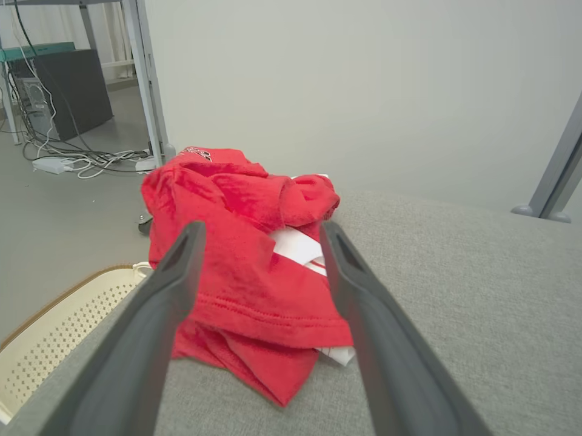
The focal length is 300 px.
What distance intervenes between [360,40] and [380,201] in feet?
1.281

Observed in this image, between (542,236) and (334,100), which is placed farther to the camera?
(334,100)

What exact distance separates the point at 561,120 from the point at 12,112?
2288 mm

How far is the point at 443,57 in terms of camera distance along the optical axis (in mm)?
565

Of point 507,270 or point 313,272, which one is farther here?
point 507,270

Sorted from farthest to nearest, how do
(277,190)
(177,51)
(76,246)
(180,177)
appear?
(76,246) → (177,51) → (277,190) → (180,177)

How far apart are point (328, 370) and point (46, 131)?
198.3 cm

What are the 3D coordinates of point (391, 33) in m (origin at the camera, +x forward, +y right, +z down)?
(0.573, 0.196, -0.362)

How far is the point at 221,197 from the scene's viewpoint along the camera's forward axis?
0.703 ft

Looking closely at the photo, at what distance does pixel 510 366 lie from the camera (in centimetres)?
20.6

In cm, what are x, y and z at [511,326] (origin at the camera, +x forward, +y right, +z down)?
(23.2, 16.7, 8.2)

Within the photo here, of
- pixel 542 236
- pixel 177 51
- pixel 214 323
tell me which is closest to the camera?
pixel 214 323

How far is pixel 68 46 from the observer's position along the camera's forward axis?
1532mm

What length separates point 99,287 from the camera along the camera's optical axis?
57.6 centimetres

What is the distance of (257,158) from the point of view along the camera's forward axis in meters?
0.828

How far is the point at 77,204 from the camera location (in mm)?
1064

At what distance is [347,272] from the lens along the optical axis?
82 millimetres

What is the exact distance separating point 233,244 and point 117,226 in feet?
3.120

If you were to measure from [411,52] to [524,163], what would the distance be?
318mm

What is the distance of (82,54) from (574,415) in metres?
2.261

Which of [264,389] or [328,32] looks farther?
[328,32]

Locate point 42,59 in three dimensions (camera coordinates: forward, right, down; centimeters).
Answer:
(136.0, -126.6, -81.1)

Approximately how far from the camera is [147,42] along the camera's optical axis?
0.766m
